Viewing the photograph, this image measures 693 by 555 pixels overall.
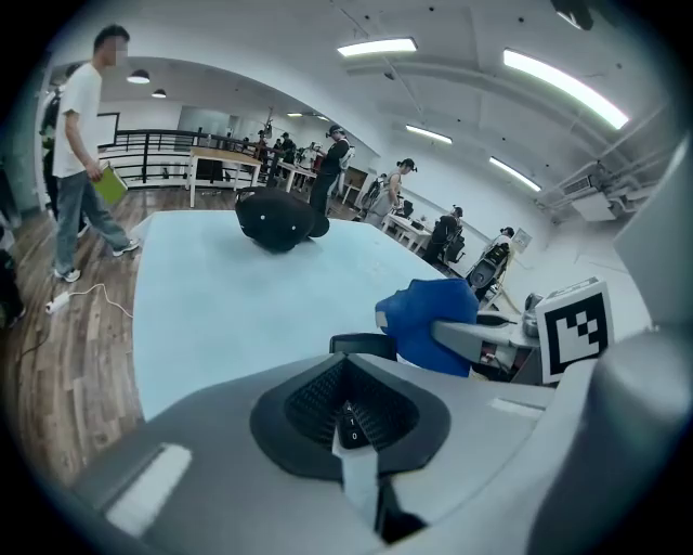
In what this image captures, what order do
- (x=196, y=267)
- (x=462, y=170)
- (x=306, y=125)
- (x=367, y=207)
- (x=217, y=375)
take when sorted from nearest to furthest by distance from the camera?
1. (x=217, y=375)
2. (x=196, y=267)
3. (x=367, y=207)
4. (x=462, y=170)
5. (x=306, y=125)

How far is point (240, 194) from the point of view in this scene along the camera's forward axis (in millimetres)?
304

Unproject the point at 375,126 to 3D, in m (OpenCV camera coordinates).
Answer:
(0.844, -4.219, 3.719)

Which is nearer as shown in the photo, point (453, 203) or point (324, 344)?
point (324, 344)

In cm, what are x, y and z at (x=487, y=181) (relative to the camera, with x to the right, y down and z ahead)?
(371.9, -239.8, 313.6)

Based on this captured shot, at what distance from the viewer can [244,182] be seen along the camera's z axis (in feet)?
9.287

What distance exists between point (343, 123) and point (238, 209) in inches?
182.80

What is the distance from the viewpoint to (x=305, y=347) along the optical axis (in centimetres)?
23.4

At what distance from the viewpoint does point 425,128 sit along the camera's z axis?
10.461 feet

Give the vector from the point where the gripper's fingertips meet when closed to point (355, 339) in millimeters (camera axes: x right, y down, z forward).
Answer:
(6, 40, 107)

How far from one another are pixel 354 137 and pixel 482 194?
12.446 feet

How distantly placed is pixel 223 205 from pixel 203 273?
258.8cm

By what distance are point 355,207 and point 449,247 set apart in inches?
142.29

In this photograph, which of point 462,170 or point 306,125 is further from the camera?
point 306,125

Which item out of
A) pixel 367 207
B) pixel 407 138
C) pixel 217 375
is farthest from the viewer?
pixel 407 138

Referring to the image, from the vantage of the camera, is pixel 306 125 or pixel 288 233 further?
pixel 306 125

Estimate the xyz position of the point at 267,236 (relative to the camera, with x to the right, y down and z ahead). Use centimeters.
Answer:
(-17.3, -8.0, 33.9)

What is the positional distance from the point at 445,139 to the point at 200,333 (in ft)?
15.328

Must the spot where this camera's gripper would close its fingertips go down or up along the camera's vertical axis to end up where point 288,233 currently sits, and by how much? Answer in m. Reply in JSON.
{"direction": "up", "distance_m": 0.141}

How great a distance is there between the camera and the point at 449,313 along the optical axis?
0.172 m

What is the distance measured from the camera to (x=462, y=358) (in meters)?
0.147

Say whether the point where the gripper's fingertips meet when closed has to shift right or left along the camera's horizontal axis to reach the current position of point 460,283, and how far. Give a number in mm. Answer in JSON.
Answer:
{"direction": "right", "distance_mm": 131}

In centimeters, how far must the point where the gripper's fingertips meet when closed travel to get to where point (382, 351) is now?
12.3

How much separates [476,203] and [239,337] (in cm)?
528.8

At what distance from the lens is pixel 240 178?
2.751 metres

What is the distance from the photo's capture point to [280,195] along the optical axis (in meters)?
0.322

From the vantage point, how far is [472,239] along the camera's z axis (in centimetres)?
377.4
